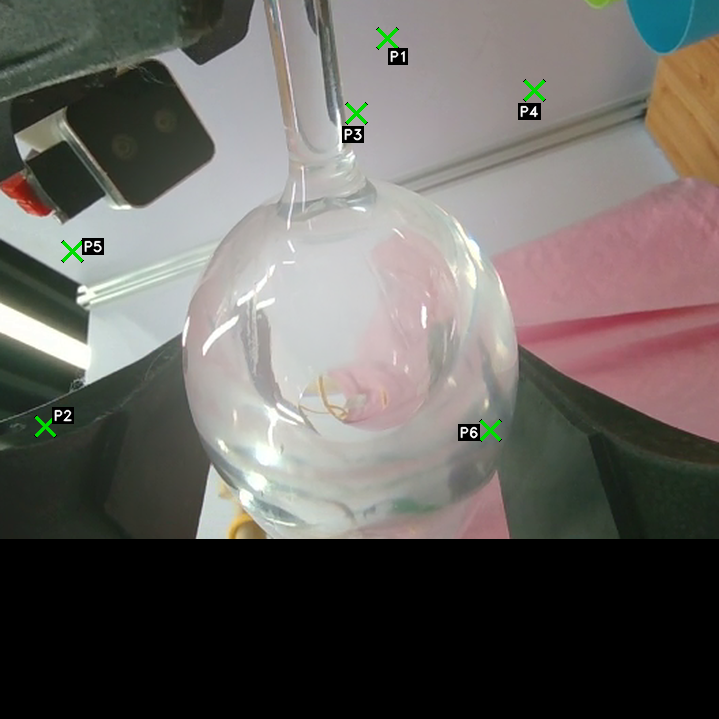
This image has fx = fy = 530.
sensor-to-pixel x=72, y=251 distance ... 83.3 centimeters
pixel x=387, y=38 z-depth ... 62.1 centimeters
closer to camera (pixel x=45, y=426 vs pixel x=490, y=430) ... pixel x=45, y=426
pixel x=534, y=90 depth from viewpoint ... 72.5 centimeters
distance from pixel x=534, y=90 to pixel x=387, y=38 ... 23.4 centimeters
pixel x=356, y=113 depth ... 70.7 centimeters
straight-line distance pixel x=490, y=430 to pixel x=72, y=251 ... 87.9 centimeters
